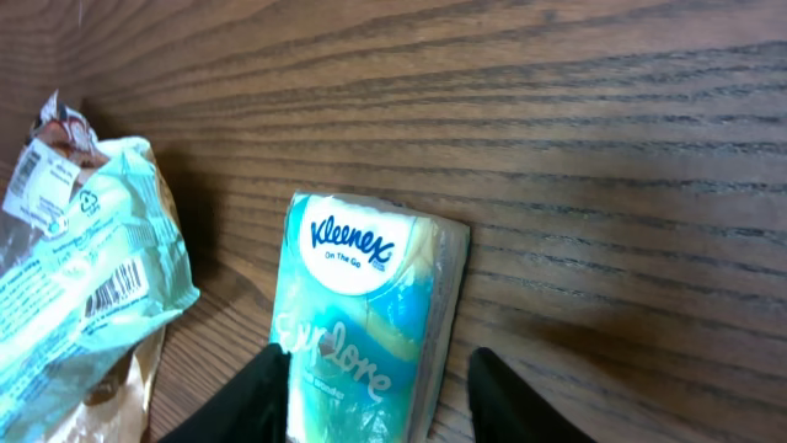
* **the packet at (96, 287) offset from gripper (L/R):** left by 11.4 cm
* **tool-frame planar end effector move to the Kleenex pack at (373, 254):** left by 0.4 cm and up by 1.9 cm
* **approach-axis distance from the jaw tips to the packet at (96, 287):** 5.5 cm
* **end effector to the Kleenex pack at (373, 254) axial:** 2.0 cm
